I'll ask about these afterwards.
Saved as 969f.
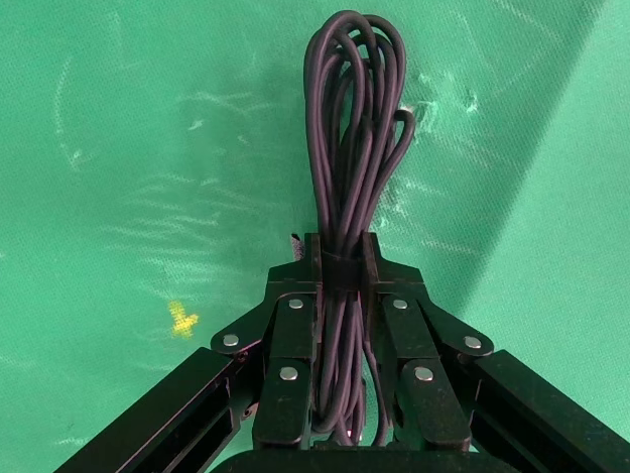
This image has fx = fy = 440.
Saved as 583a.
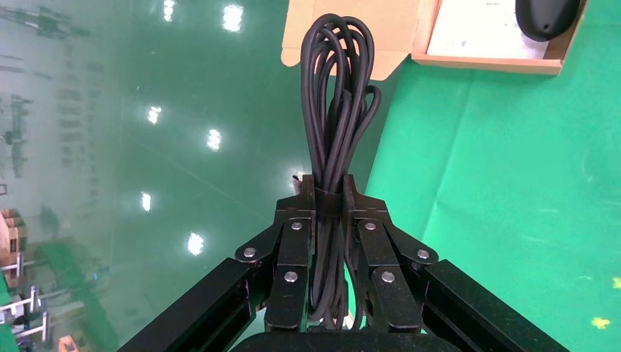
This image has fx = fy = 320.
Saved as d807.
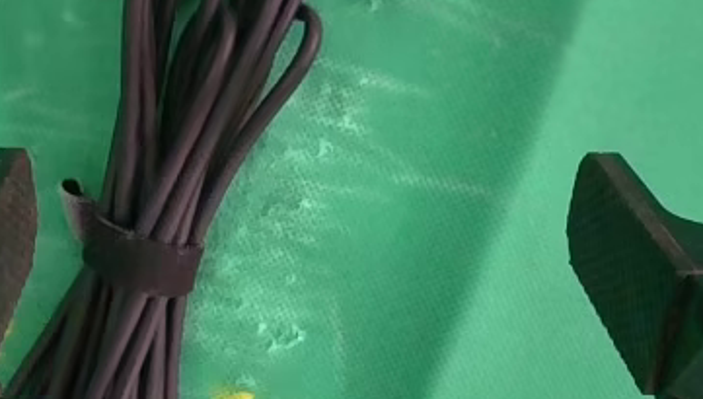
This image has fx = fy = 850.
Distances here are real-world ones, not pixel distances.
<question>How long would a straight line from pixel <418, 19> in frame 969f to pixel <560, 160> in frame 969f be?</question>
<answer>roughly 8.3 centimetres</answer>
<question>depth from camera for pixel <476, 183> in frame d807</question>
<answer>roughly 21.5 centimetres</answer>
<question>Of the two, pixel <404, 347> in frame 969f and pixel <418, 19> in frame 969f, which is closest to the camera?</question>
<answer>pixel <404, 347> in frame 969f</answer>
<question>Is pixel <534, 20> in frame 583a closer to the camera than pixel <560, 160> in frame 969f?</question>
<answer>no</answer>
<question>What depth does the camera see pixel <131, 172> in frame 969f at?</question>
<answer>roughly 17.3 centimetres</answer>
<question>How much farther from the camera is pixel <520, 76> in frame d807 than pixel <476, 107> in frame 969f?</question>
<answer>3.2 centimetres</answer>
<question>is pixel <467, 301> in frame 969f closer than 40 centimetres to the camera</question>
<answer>yes</answer>
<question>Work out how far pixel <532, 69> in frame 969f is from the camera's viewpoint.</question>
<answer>roughly 17.7 centimetres</answer>
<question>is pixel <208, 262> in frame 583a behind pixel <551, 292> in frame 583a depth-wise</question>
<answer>yes</answer>
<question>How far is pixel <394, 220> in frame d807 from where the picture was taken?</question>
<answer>roughly 21.3 centimetres</answer>
